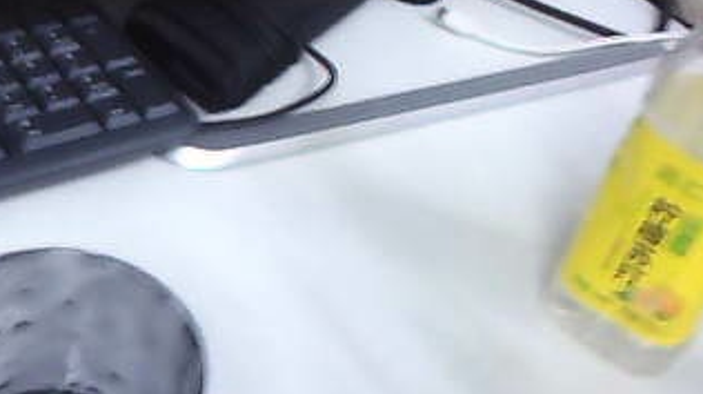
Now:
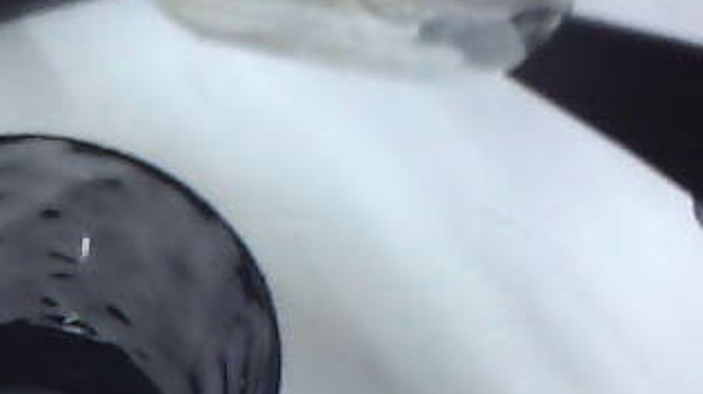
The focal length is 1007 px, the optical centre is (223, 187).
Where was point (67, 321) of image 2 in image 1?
[83, 386]
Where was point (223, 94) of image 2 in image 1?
[208, 238]
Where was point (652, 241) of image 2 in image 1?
[548, 344]
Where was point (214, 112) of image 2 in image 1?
[201, 251]
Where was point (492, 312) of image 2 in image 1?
out of view
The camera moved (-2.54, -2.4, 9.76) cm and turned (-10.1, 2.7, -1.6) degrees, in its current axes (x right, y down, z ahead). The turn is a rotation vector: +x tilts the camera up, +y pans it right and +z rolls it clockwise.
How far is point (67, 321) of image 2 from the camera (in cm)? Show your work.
In image 1: (83, 386)
Lens distortion: small
Without the rotation = (83, 386) rotated by (10.1, -2.7, 1.6) degrees = (34, 202)
Shift in y = 202 - 321 = -119 px
Pixels from centre = 202 - 187 = 15 px
Depth = (focal length * move down - pixels from centre * move ahead) / shift = (1007 * (-2.4) - 15 * 9.76) / (-119) = (-2416.8 - 146.4) / (-119) = -2563.2 / (-119) = 21.5 cm
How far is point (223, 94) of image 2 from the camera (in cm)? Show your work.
In image 1: (208, 238)
Lens distortion: small
Without the rotation = (208, 238) rotated by (10.1, -2.7, 1.6) degrees = (161, 59)
Shift in x = 161 - 223 = -62 px
Pixels from centre = 161 - 223 = -62 px
Depth = (focal length * move right - pixels from centre * move ahead) / shift = (1007 * (-2.54) - (-62) * 9.76) / (-62) = (-2557.78 - (-605.12)) / (-62) = -1952.66 / (-62) = 31.5 cm
